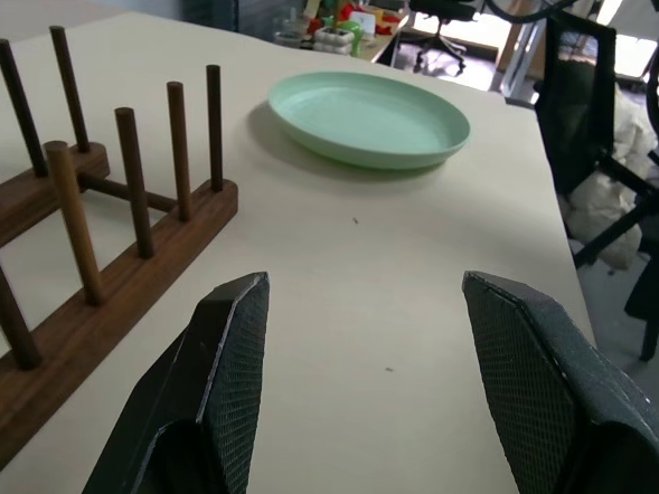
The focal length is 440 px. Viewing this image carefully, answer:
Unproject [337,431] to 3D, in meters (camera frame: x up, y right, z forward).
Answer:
(-0.078, 0.003, 0.185)

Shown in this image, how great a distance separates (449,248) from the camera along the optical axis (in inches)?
11.98

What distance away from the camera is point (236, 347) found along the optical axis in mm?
76

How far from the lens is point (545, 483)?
0.067m

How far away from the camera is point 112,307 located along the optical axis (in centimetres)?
20.1

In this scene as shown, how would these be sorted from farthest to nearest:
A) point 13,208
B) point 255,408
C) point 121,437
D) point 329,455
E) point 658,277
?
1. point 658,277
2. point 13,208
3. point 329,455
4. point 255,408
5. point 121,437

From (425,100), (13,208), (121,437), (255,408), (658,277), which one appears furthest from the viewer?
(658,277)

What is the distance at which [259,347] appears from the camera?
3.65 inches

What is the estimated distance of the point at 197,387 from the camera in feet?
0.208

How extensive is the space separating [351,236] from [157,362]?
23.4 cm

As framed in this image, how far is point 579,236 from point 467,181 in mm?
693

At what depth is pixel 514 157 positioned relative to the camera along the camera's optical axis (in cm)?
44.3

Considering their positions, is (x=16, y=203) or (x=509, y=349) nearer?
(x=509, y=349)

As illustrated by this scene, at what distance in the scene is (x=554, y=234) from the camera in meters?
0.341

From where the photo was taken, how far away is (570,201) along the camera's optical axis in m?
0.953

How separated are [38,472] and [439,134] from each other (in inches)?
16.26

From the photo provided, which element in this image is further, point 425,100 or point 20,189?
point 425,100

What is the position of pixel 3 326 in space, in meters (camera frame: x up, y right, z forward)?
(-0.029, -0.116, 0.154)

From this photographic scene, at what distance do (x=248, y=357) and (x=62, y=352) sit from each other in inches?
5.40

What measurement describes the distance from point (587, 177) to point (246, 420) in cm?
103.6

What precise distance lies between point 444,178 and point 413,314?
17.8cm

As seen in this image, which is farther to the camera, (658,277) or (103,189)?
(658,277)

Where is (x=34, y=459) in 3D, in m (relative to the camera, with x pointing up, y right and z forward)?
(-0.079, -0.109, 0.160)
